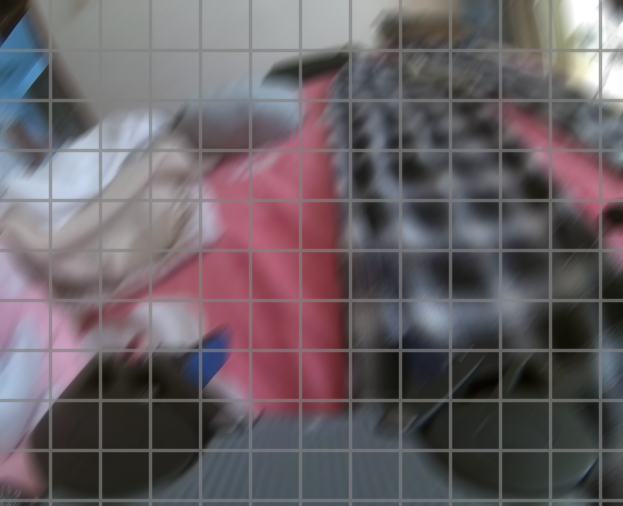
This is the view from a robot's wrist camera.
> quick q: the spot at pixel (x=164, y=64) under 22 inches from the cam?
No
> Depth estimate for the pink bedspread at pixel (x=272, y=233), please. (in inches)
10.2
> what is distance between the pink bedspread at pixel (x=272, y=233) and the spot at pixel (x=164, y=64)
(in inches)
71.7
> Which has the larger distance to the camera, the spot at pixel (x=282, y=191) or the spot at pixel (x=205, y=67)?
spot at pixel (x=205, y=67)
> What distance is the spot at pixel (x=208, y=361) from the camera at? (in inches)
4.5
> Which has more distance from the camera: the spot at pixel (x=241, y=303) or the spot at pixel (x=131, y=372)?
spot at pixel (x=241, y=303)
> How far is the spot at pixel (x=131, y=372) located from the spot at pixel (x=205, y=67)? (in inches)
74.7
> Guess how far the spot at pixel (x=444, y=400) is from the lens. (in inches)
2.6
